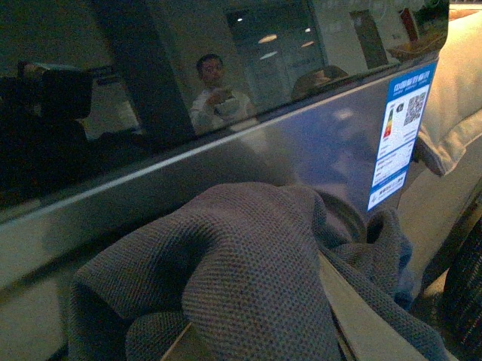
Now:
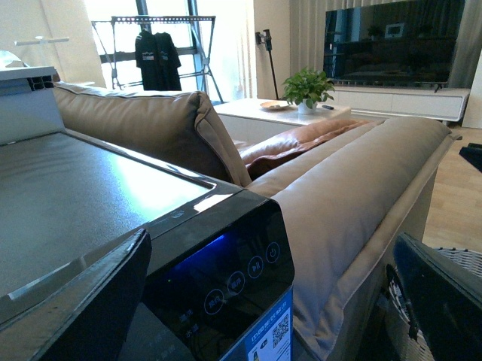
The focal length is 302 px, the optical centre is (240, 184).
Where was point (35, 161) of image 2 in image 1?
out of view
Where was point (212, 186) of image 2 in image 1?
out of view
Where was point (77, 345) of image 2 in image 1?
on the gripper
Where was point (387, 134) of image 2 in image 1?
out of view
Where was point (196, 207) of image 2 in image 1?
out of view
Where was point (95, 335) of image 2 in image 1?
on the gripper
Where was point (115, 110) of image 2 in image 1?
out of view
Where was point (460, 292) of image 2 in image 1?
on the gripper
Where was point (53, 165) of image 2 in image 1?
out of view
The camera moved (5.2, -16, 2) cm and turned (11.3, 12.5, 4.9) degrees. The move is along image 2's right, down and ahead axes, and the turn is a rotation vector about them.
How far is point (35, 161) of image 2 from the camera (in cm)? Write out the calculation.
Match in image 1: out of view, so can't triangulate
Depth: about 46.0 cm
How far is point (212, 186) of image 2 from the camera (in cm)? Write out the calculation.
Match in image 1: out of view, so can't triangulate
Depth: about 31.4 cm
